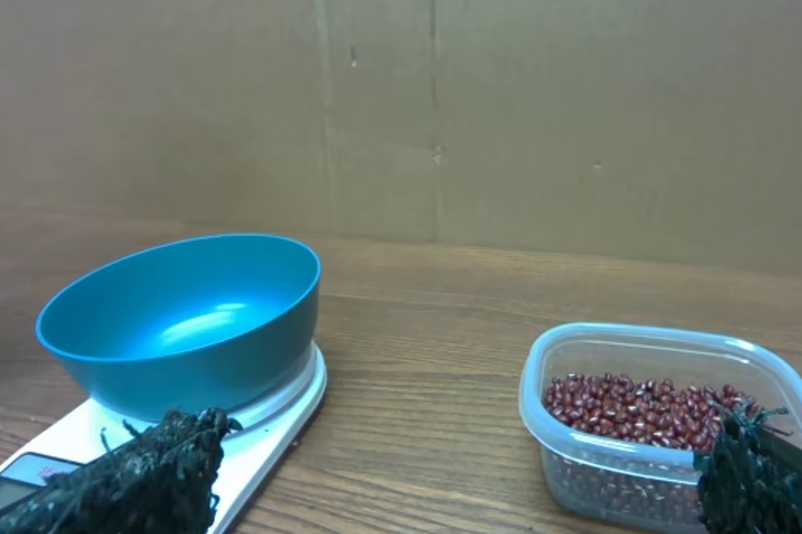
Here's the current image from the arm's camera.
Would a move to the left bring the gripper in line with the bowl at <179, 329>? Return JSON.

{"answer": true}

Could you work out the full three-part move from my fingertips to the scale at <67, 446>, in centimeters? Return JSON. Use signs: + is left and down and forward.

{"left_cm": 25.3, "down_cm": 16.8, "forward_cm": 16.2}

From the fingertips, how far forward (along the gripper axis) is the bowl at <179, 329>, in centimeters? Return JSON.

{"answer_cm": 26.0}

